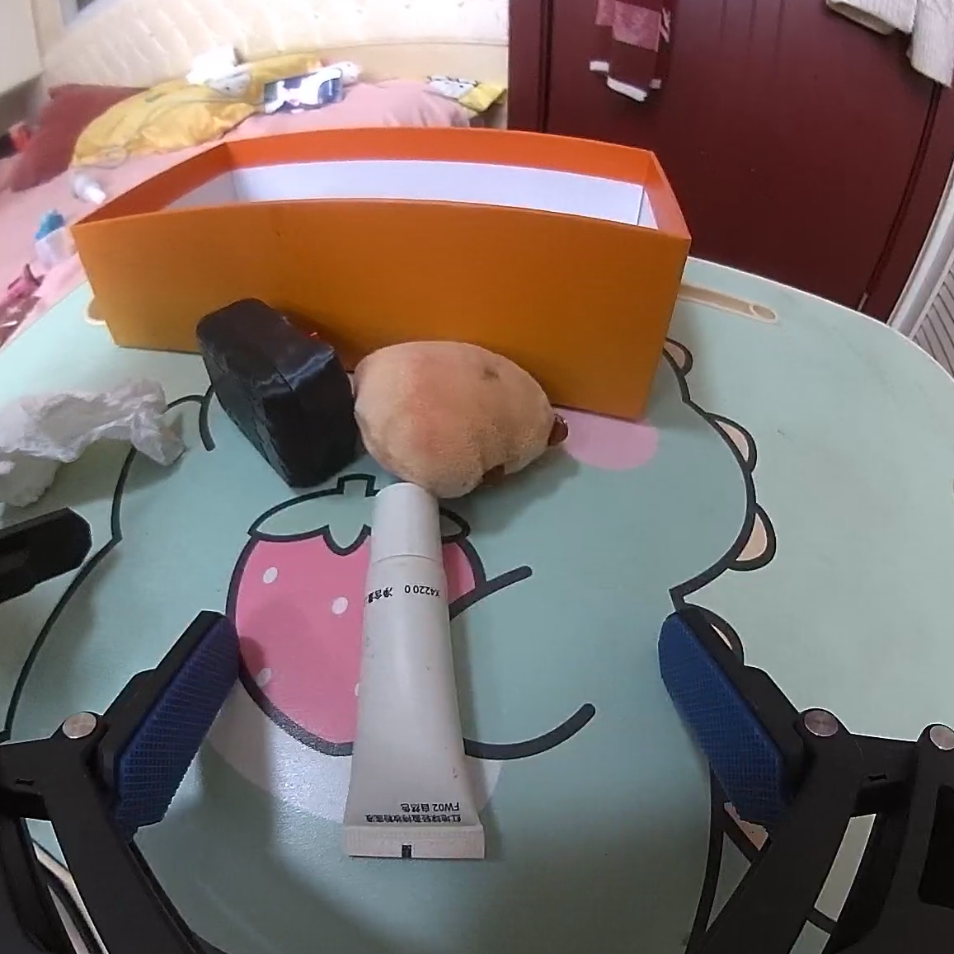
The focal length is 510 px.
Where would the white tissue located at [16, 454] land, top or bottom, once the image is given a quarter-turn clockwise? top
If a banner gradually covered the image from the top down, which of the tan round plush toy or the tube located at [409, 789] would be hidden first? the tan round plush toy
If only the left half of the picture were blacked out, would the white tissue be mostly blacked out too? yes
